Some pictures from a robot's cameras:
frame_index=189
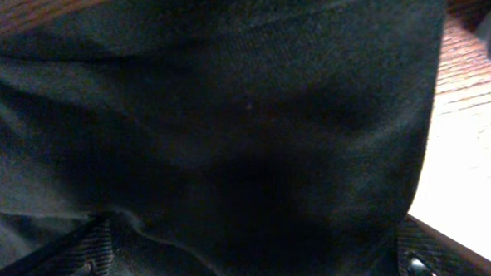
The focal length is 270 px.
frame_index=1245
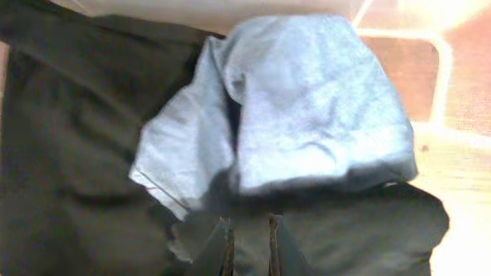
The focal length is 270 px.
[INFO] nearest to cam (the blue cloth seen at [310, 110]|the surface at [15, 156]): the blue cloth seen at [310, 110]
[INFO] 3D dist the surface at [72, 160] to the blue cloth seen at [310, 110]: 177 millimeters
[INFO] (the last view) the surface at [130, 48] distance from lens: 184 millimeters
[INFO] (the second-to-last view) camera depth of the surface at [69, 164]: 99 millimeters
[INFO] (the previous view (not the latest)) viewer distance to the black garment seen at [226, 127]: 89 millimeters
